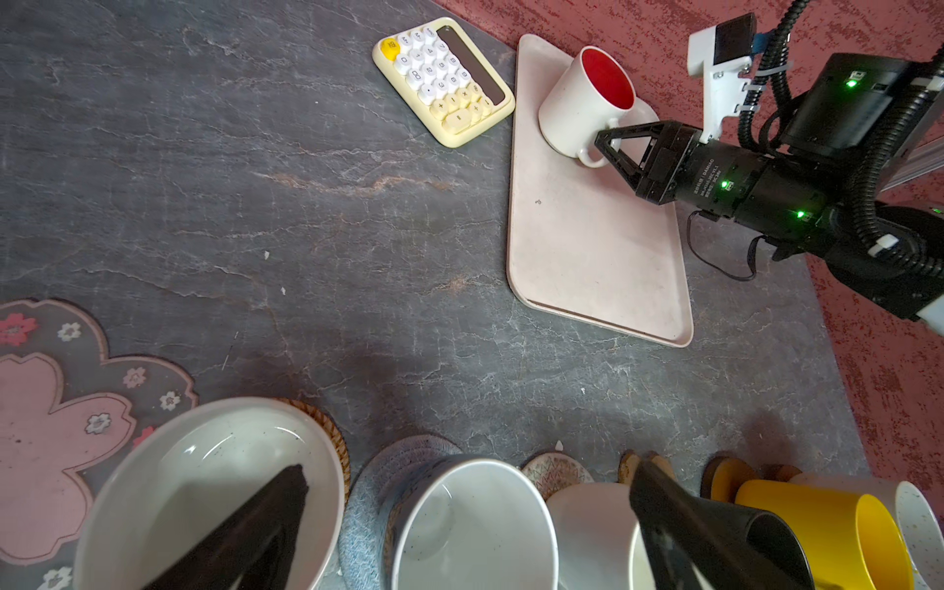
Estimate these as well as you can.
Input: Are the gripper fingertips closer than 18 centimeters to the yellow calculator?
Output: No.
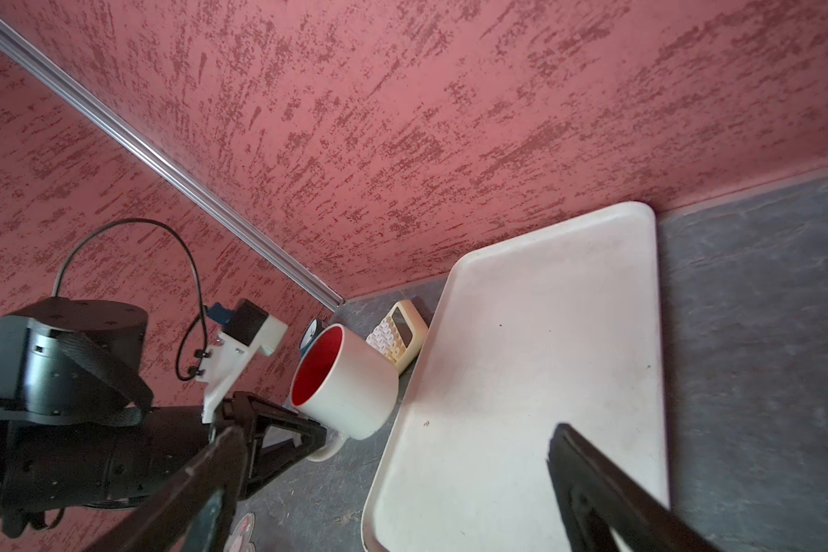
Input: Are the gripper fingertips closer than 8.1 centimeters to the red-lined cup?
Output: No.
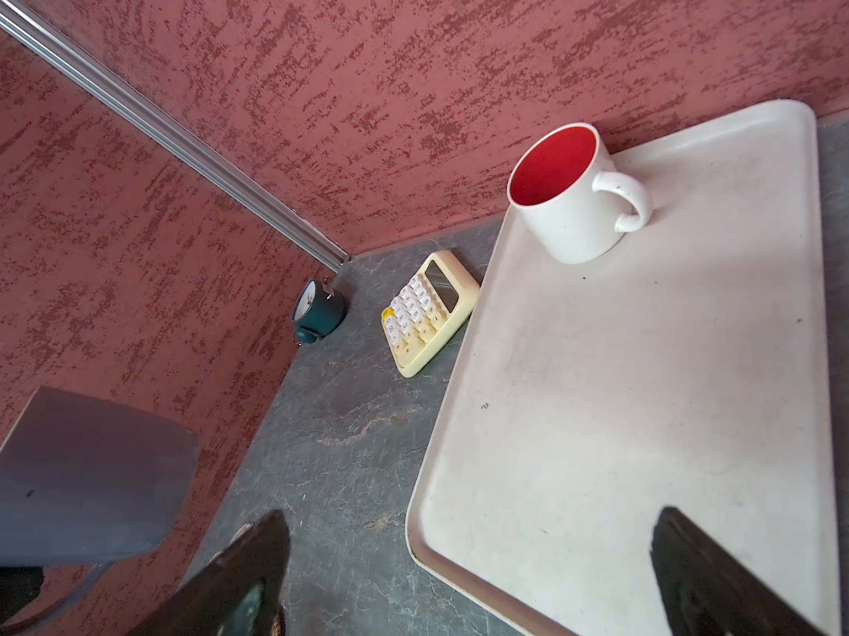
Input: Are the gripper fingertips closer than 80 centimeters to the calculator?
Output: Yes.
